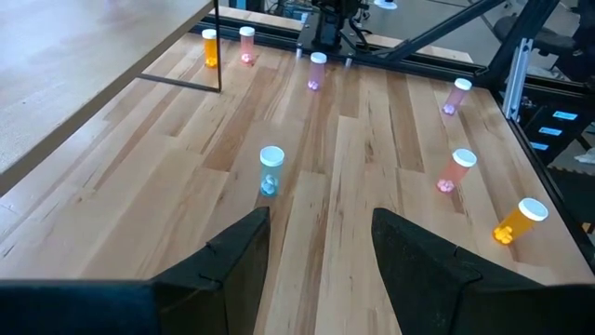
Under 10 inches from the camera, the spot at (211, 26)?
Nope

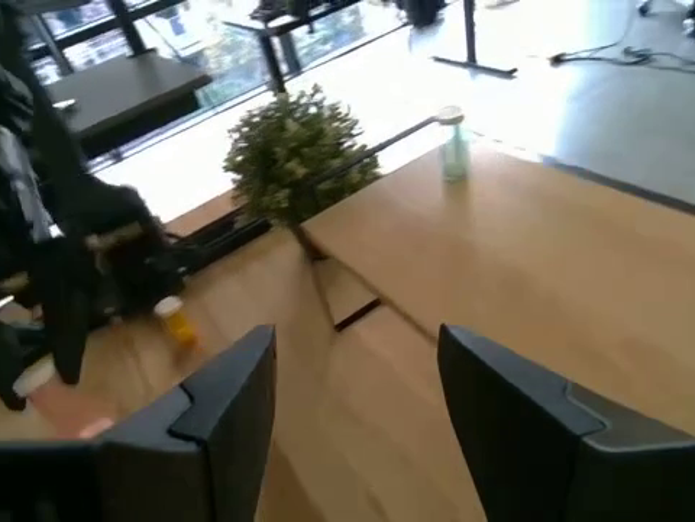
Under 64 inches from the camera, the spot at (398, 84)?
Nope

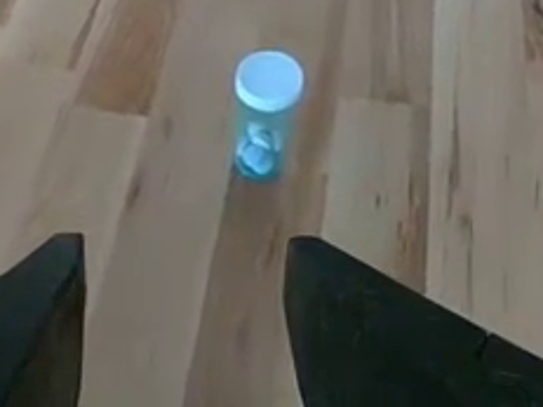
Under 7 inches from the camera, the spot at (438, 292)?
Nope

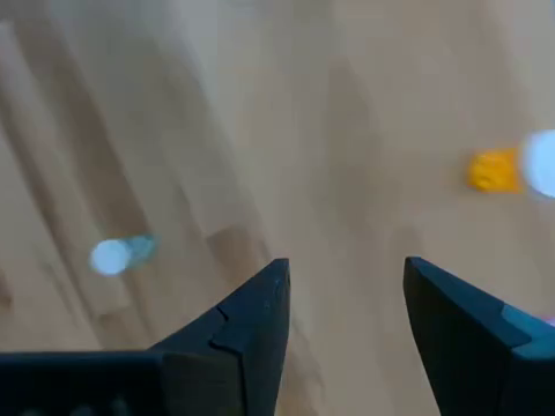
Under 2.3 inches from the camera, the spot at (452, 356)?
Nope

